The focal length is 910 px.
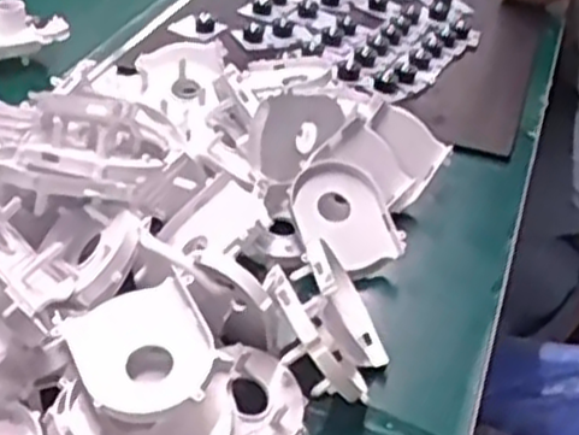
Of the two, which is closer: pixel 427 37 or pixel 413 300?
pixel 413 300

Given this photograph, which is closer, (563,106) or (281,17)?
(281,17)

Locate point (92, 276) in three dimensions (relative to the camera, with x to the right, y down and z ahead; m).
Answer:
(-0.109, 0.033, 0.499)

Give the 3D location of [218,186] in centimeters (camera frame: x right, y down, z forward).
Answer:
(-4.5, -2.0, 57.9)

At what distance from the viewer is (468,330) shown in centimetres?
57.8

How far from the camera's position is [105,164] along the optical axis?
0.516 metres

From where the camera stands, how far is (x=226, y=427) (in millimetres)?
445

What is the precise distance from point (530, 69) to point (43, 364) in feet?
2.009

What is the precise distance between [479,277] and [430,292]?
3.9cm

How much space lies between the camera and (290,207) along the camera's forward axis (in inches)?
23.50

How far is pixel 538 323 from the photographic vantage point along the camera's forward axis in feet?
3.939

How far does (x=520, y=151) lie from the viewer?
2.467 ft

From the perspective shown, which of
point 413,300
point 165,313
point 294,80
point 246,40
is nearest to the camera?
point 165,313

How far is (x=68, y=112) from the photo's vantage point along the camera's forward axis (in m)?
0.548

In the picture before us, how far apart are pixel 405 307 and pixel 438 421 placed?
0.105m

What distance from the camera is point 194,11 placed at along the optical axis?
2.852 feet

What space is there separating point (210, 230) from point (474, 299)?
18.5 cm

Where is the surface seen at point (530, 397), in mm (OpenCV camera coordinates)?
(211, 157, 801)

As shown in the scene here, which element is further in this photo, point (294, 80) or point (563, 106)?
point (563, 106)

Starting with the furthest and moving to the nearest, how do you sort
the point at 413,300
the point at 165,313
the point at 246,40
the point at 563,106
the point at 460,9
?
the point at 563,106, the point at 460,9, the point at 246,40, the point at 413,300, the point at 165,313

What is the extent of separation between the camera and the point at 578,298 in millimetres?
1249

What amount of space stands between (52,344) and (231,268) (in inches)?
4.03

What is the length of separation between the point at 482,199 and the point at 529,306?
542mm
